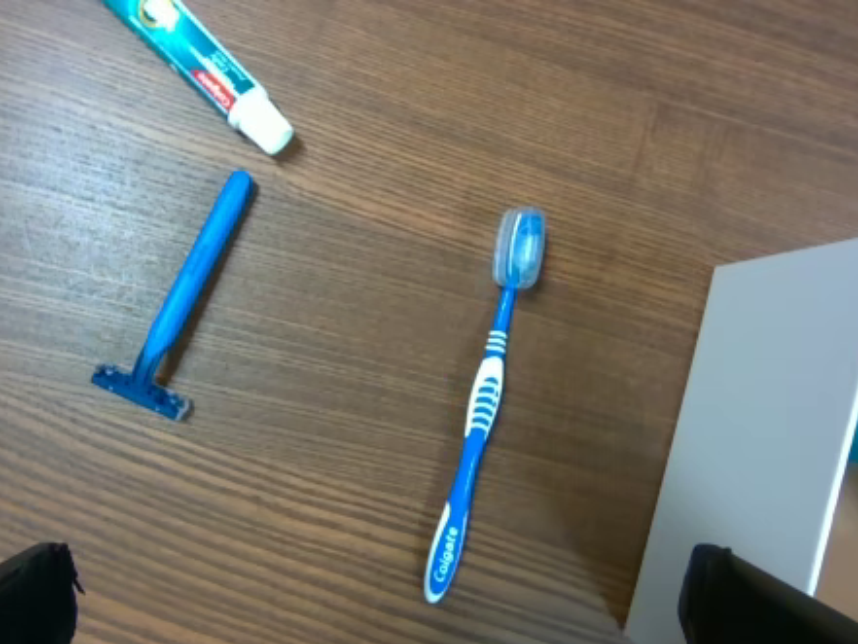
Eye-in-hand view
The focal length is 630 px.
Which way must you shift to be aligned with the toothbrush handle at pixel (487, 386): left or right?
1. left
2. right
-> 2
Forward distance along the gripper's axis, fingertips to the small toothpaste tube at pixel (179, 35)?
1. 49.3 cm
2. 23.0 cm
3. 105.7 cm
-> 2
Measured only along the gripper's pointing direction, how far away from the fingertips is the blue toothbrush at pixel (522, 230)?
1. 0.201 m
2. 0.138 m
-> 1
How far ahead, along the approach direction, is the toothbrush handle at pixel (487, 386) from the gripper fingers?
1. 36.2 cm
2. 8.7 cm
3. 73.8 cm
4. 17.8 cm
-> 4
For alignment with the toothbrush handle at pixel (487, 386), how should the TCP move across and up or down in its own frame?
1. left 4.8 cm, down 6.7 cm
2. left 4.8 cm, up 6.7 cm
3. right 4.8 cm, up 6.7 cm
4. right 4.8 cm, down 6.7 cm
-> 4
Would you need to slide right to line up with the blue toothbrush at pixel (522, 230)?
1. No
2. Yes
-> 2
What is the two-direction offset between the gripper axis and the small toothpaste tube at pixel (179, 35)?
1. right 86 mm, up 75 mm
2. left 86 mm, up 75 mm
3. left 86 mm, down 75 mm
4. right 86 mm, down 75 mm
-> 2
